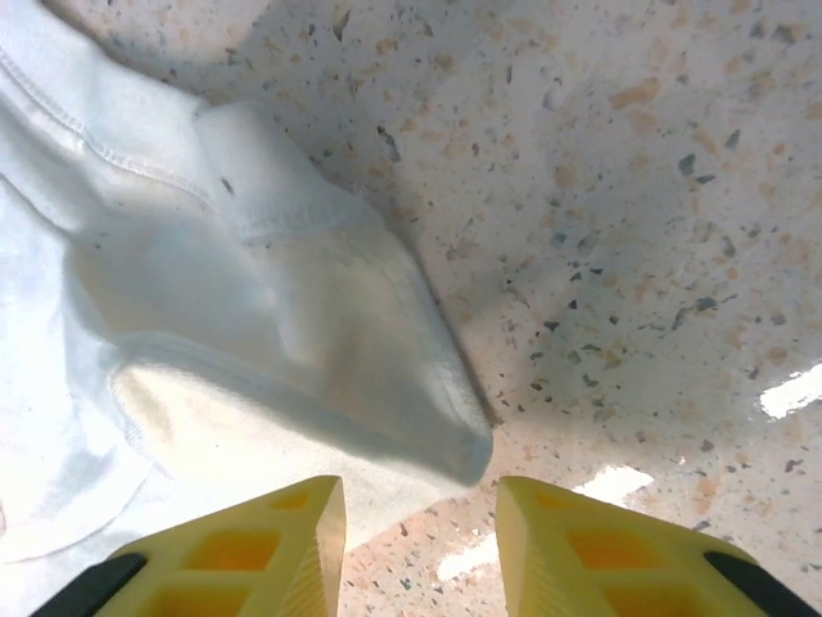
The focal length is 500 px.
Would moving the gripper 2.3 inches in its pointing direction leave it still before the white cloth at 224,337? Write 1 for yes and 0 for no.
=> 0
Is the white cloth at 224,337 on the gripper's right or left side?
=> left
